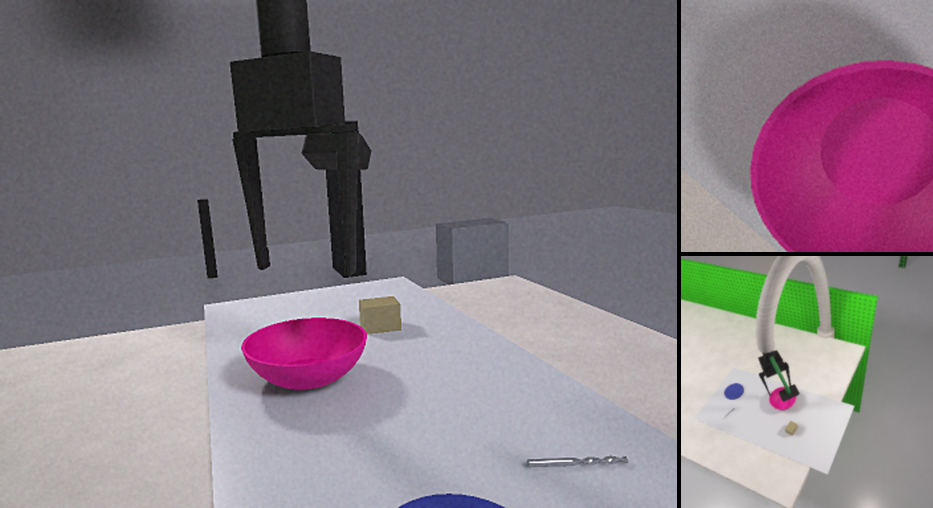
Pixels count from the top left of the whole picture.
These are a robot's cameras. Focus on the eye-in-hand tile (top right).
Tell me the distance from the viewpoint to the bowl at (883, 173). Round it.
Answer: 22 cm
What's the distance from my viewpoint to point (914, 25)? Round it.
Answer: 19 cm
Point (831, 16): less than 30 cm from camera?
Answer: Yes
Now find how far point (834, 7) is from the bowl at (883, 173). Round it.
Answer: 9 cm
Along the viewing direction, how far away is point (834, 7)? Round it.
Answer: 19 cm
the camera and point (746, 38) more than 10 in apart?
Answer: No
